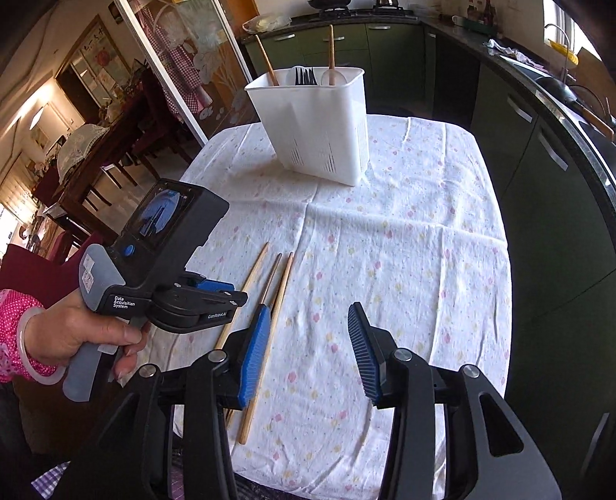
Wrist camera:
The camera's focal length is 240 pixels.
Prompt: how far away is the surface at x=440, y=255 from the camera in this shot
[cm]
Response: 24.9

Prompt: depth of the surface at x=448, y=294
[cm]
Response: 22.6

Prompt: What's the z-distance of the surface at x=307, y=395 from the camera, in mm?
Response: 215

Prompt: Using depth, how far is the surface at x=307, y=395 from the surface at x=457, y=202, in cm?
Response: 30.6

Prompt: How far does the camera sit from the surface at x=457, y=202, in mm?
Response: 272

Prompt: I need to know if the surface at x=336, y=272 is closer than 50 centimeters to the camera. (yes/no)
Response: yes

